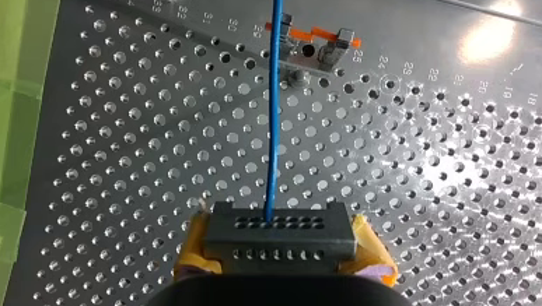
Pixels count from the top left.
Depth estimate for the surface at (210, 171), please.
0.344 metres
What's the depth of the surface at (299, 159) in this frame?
0.338 metres
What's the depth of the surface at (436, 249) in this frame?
0.342 metres
